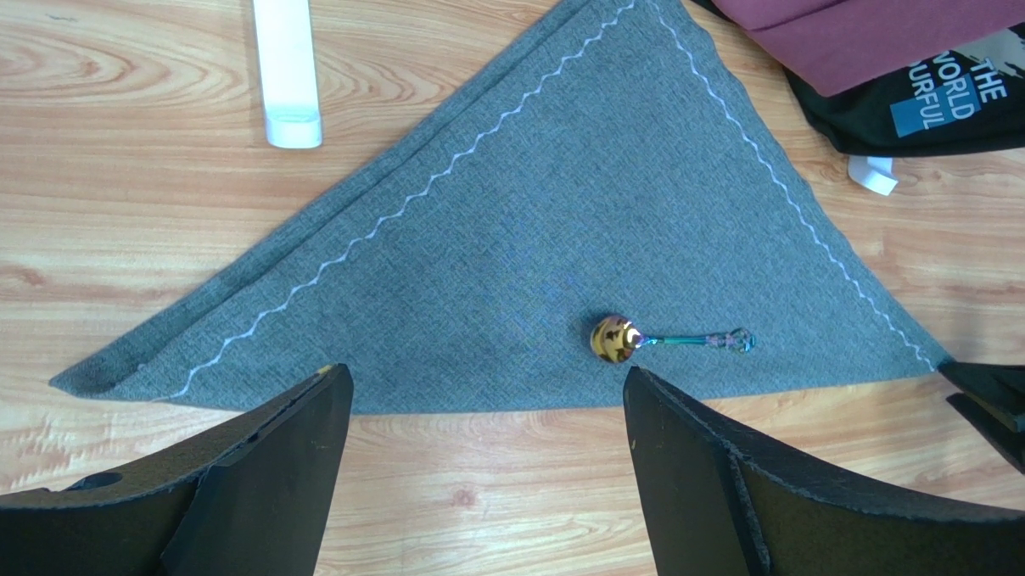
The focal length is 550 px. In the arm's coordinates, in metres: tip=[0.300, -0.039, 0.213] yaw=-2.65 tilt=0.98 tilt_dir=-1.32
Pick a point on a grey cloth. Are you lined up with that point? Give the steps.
Grey cloth: pixel (593, 193)
Spot straight below the gripper: (377, 360)
Error right in the image ≈ 0.151 m
Error up in the image ≈ 0.120 m
Image right, in the arm's axes = (cos(yaw), sin(yaw)) = (cos(-2.65), sin(-2.65)) = (-0.882, -0.472)
Image up, in the arm's axes = (-sin(yaw), cos(yaw)) = (0.472, -0.882)
Move = error right × image right + error up × image up = 0.151 × (-0.882, -0.472) + 0.120 × (0.472, -0.882) = (-0.077, -0.177) m
Goal = tip + move = (0.300, -0.039) + (-0.077, -0.177) = (0.223, -0.216) m
Distance to move = √((-0.077)² + (-0.177)²) = 0.193 m
Lined up (within 0.02 m)? 0.193 ≥ 0.02, so no
